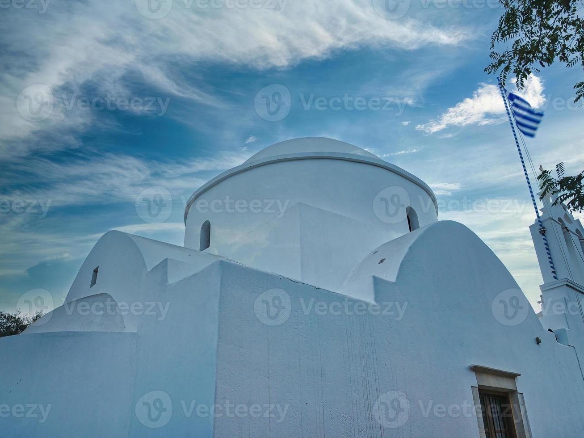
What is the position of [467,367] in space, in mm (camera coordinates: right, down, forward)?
(2642, 2234, 6504)

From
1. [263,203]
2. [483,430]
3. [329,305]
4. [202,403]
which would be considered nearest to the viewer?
[202,403]

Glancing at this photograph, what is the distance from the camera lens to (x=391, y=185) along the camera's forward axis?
945 cm

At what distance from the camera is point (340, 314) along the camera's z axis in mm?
5298

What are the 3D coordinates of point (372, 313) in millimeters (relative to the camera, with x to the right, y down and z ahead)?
(1041, 1221, 5628)

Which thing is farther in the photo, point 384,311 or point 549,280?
point 549,280

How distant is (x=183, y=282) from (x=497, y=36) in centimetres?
588

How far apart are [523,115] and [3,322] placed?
1854 cm

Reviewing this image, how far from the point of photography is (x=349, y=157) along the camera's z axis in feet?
30.4

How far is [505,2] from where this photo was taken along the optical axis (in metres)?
6.44

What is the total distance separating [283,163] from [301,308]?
4721 millimetres

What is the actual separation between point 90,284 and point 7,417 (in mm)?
2559

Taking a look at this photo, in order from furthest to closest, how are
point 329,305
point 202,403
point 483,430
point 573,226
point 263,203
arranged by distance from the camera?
1. point 573,226
2. point 263,203
3. point 483,430
4. point 329,305
5. point 202,403

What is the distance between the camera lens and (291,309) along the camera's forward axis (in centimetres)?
484

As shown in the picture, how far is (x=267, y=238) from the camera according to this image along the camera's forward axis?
795cm

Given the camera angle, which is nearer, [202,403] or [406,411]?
[202,403]

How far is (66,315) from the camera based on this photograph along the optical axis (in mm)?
6641

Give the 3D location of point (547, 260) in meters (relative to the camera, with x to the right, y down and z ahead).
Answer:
(5.76, 0.93, 9.71)

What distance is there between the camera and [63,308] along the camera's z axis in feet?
22.4

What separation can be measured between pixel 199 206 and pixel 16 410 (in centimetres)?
554

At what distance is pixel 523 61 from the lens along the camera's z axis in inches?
256

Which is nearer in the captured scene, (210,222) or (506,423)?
(506,423)

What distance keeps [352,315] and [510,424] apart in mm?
3830
